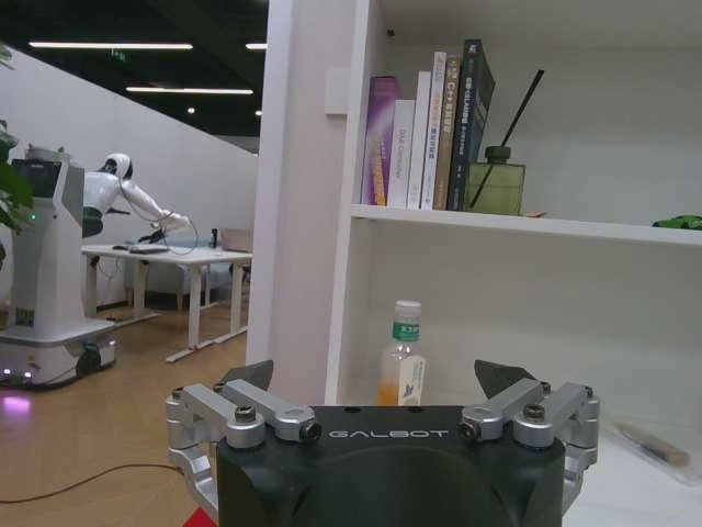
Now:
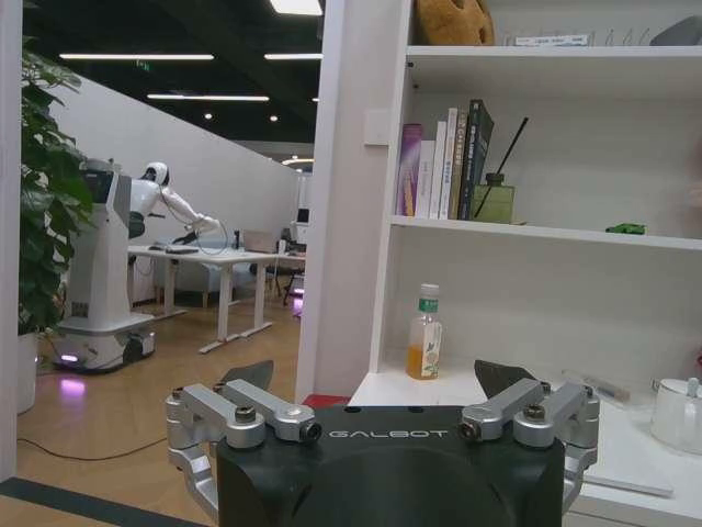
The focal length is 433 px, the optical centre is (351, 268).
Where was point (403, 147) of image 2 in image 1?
[370, 110]
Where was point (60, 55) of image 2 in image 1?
[30, 43]
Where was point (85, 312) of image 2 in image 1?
[30, 320]
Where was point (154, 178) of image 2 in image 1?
[114, 170]
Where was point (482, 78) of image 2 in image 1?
[479, 16]
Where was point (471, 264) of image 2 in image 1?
[464, 270]
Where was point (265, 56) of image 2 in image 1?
[247, 46]
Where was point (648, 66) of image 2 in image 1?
out of view
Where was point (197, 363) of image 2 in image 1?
[163, 374]
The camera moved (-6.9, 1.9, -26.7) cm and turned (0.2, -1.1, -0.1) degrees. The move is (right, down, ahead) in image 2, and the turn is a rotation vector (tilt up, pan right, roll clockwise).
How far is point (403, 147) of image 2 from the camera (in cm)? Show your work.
In image 1: (370, 110)
Lens distortion: small
Corrected for the turn = (370, 110) rotated by (-0.2, 1.1, 0.1) degrees = (379, 112)
Disparity in y = 112 - 147 = -35 px
Pixels from centre = 112 - 268 = -156 px
Depth = (focal length * move down - pixels from centre * move ahead) / disparity = (433 * 1.9 - (-156) * (-26.7)) / (-35) = (822.7 - 4165.2) / (-35) = -3342.5 / (-35) = 95.5 cm
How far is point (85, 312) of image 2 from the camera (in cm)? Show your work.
In image 1: (30, 320)
Lens distortion: small
Corrected for the turn = (30, 320) rotated by (-0.2, 1.1, 0.1) degrees = (42, 320)
Disparity in x = 42 - 85 = -43 px
Pixels from centre = 42 - 351 = -309 px
Depth = (focal length * move right - pixels from centre * move ahead) / disparity = (433 * (-6.9) - (-309) * (-26.7)) / (-43) = (-2987.7 - 8250.3) / (-43) = -11238 / (-43) = 261.3 cm
